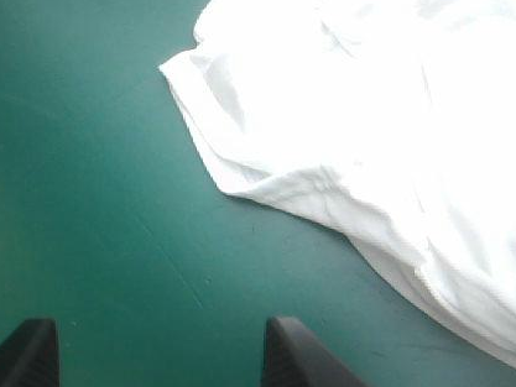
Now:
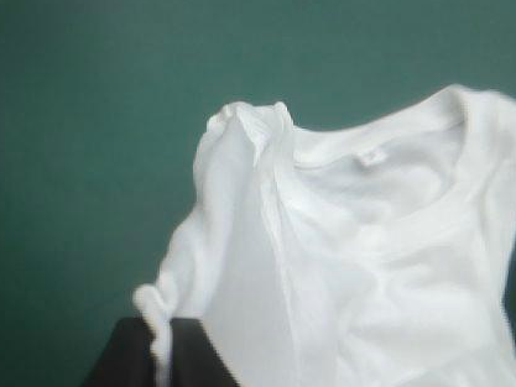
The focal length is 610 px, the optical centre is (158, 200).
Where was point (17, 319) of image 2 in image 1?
[29, 134]
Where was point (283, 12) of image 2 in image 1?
out of view
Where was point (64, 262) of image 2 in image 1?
[67, 75]
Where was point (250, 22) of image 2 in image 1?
out of view
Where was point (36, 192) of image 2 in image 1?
[34, 12]
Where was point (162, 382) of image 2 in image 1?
on the gripper
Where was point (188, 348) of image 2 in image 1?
on the gripper
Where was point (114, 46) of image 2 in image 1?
out of view
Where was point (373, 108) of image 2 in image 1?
out of view
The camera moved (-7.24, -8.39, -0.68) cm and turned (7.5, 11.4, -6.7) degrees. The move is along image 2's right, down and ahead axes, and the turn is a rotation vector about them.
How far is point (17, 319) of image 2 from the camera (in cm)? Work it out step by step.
Match in image 1: (29, 134)
Lens distortion: small
Without the rotation = (29, 134) rotated by (-7.5, -11.4, 6.7) degrees = (-99, 190)
Disparity in y = 190 − 319 = -129 px
Pixels from centre = 190 − 200 = -10 px
Depth = (focal length × move down − pixels from centre × move ahead) ÷ disparity = (610 × (-8.39) − (-10) × (-0.68)) ÷ (-129) = (-5117.9 − 6.8) ÷ (-129) = -5124.7 ÷ (-129) = 39.7 cm
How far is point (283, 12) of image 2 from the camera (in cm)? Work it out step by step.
Match in image 1: out of view, so can't triangulate
Depth ≈ 45.0 cm
